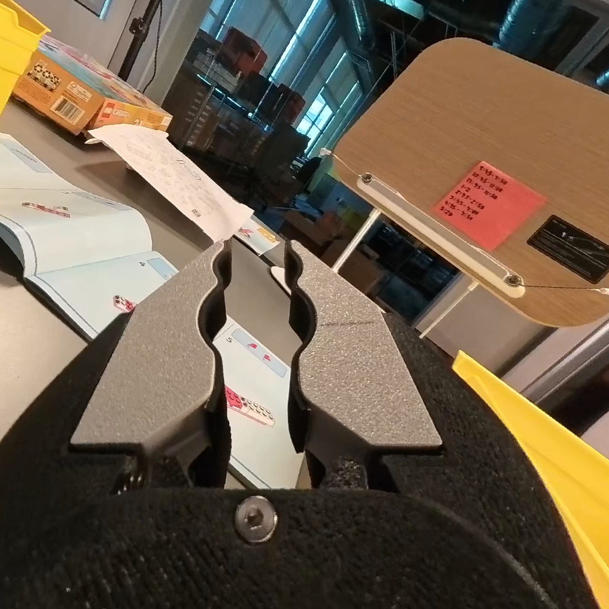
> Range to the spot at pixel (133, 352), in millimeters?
79 millimeters
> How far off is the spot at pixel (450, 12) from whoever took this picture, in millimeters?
3642 millimeters
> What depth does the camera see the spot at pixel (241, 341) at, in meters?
0.289 meters
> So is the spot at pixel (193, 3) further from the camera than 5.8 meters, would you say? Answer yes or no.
no
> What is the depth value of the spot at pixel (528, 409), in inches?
10.7 inches
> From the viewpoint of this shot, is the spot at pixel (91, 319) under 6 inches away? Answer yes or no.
no
